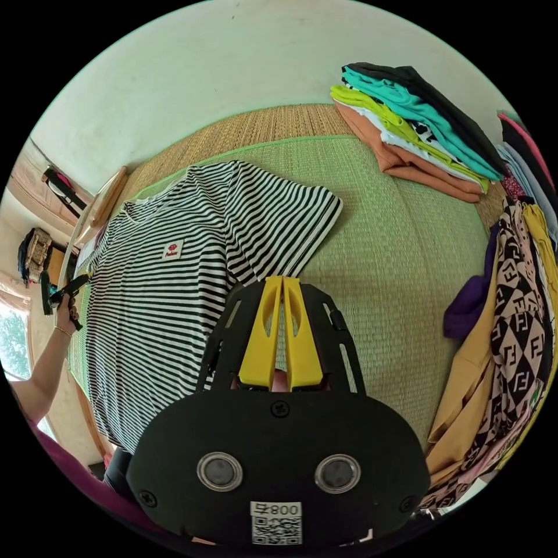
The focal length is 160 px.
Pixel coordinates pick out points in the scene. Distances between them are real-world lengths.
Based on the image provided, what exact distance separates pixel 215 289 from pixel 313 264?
0.12m

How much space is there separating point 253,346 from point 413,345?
0.589 feet

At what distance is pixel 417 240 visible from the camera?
163 millimetres

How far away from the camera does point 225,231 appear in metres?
0.22

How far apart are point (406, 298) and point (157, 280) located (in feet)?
1.20

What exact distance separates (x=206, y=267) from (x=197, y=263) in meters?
0.03

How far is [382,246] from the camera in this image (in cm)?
17.3

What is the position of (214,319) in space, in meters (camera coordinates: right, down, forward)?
(-0.082, 0.048, 0.198)

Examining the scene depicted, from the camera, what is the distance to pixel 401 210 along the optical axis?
17.7 cm

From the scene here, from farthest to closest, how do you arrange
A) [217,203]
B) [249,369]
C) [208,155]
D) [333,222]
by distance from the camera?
[208,155]
[217,203]
[333,222]
[249,369]

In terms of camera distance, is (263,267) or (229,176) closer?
(263,267)

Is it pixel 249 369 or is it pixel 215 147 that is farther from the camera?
pixel 215 147

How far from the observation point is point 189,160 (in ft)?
1.08

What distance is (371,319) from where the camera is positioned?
0.514 feet

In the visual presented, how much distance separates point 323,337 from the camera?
75 mm

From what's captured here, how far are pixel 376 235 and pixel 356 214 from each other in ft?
0.13

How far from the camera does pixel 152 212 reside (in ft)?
0.97

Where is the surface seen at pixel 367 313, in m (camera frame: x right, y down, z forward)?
(0.097, 0.033, 0.160)

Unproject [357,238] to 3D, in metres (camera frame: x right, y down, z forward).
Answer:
(0.099, -0.054, 0.183)

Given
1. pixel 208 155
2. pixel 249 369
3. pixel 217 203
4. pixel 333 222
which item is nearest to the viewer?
pixel 249 369

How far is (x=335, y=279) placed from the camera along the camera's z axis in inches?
6.99

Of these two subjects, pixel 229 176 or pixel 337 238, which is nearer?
pixel 337 238

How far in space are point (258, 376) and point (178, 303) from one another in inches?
8.33
